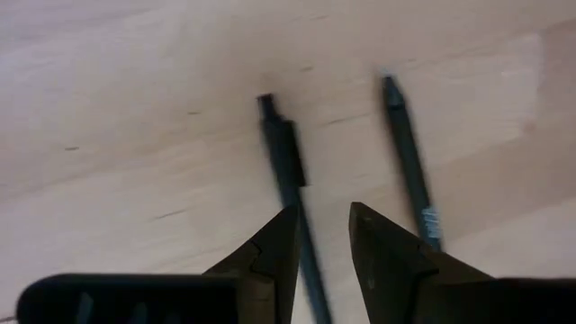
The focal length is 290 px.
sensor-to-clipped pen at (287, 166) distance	123 mm
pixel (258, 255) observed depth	66 mm
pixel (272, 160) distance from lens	123 mm
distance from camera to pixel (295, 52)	114 mm
